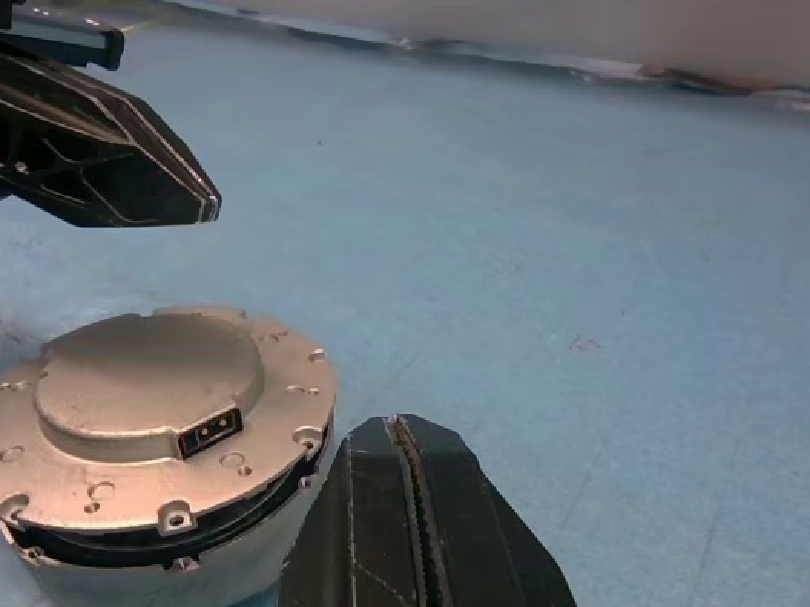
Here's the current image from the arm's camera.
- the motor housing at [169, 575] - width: 8.0 centimeters
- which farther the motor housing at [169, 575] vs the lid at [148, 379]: the lid
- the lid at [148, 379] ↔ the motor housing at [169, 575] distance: 4.6 centimeters
